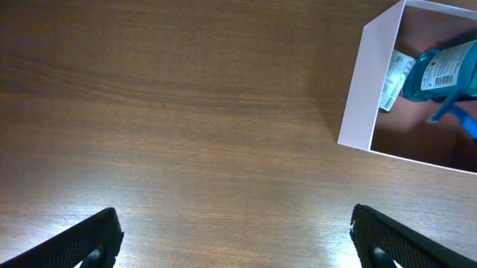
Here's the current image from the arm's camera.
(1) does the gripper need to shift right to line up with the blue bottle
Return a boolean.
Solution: true
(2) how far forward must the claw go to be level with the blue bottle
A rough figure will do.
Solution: 24 cm
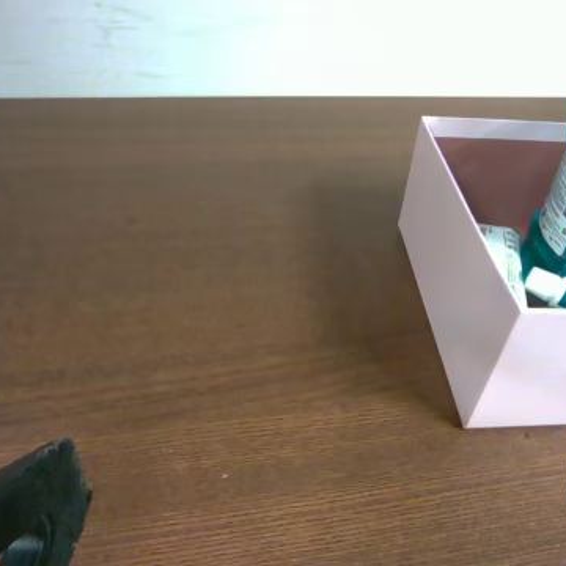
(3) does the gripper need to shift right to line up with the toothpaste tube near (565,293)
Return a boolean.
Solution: true
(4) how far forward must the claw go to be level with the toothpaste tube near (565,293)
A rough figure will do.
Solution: 21 cm
